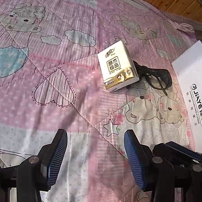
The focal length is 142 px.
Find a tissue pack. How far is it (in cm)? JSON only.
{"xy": [116, 66], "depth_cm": 22.2}
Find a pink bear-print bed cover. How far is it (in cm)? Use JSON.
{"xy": [3, 82], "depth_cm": 17.4}
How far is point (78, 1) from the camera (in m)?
0.338
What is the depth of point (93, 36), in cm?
28.8
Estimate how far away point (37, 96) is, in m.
0.189
